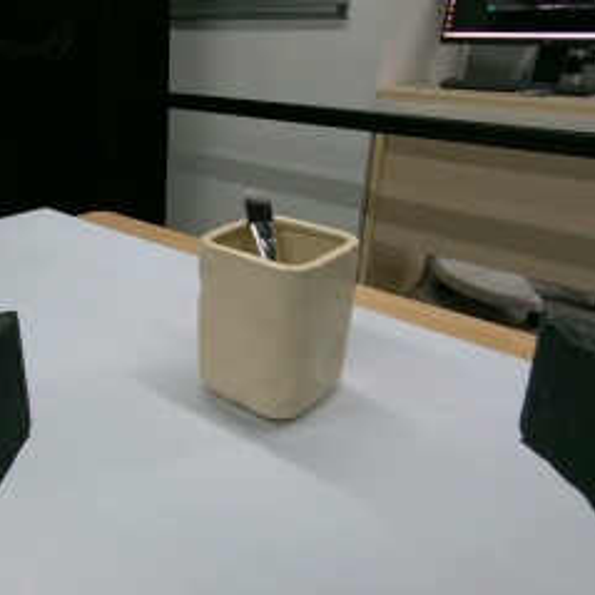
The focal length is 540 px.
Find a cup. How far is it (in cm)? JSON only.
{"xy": [275, 312], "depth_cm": 29.9}
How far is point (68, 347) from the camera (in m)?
0.418
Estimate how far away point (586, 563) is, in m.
0.248
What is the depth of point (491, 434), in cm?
33.2
